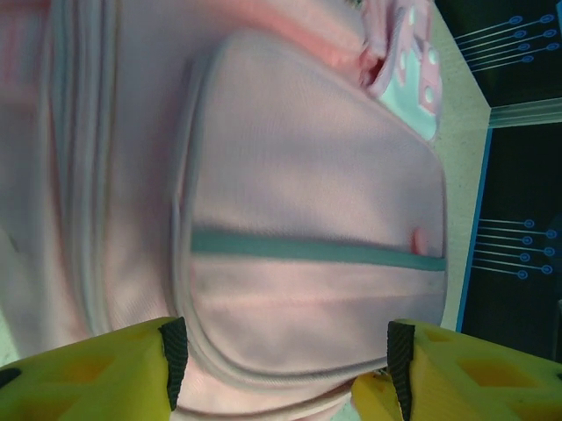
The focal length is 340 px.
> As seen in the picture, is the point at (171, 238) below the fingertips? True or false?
False.
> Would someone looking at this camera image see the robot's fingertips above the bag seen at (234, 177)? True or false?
False.
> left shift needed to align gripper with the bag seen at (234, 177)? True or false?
True.
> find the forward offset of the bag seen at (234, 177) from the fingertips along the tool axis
~7.3 cm.
